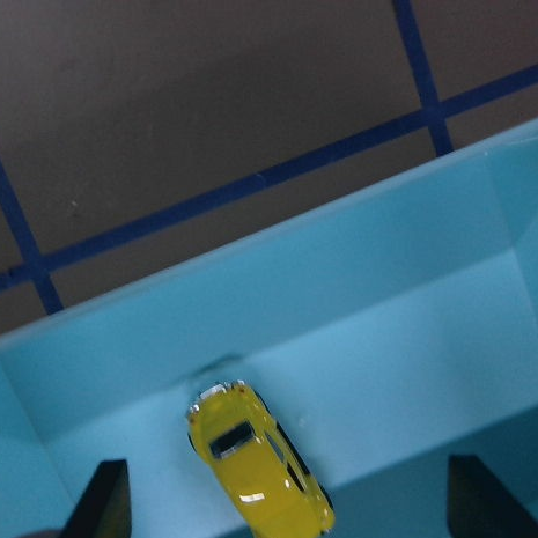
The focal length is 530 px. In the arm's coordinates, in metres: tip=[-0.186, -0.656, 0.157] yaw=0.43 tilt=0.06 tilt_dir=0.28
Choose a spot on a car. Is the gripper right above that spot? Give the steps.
Car: pixel (236, 436)
Where the gripper would land: (252, 353)
Offset right in the image ≈ -0.011 m
Offset up in the image ≈ -0.038 m
Image right, in the arm's axes = (cos(yaw), sin(yaw)) = (cos(0.43), sin(0.43)) = (0.909, 0.417)
Image up, in the arm's axes = (-sin(yaw), cos(yaw)) = (-0.417, 0.909)
Move = offset right × image right + offset up × image up = -0.011 × (0.909, 0.417) + (-0.038) × (-0.417, 0.909) = (0.006, -0.039) m
New position = tip + move = (-0.186, -0.656) + (0.006, -0.039) = (-0.180, -0.695) m
Length of the move = √(0.006² + (-0.039)²) = 0.039 m
Lined up (within 0.02 m)? 0.039 ≥ 0.02, so no
